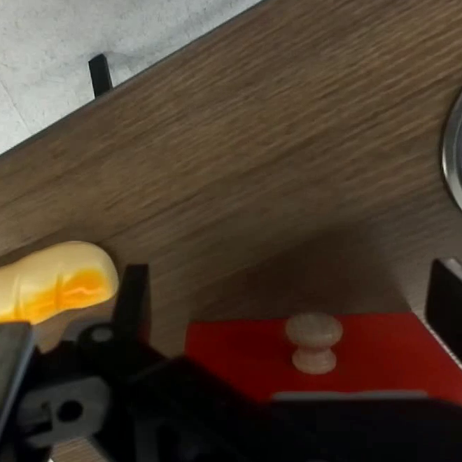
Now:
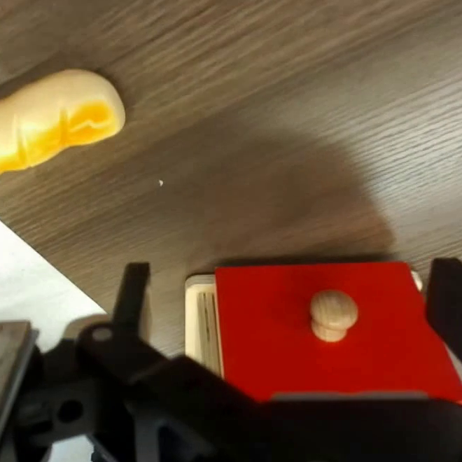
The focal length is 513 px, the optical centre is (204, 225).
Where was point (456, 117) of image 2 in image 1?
hidden
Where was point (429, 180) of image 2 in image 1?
hidden
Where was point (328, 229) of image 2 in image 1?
hidden
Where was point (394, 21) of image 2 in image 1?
[363, 212]
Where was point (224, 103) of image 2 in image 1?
[211, 278]
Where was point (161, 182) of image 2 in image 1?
hidden
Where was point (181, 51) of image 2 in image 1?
[173, 229]
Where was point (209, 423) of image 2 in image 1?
on the gripper
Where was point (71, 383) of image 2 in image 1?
on the gripper
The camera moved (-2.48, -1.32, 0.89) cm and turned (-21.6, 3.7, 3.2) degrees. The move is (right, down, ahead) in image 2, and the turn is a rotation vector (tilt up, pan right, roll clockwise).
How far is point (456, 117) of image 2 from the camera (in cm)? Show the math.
Match in image 1: hidden, so can't triangulate
Estimated depth ≈ 26.0 cm
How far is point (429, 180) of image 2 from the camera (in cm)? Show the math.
Match in image 1: hidden, so can't triangulate
Estimated depth ≈ 28.6 cm
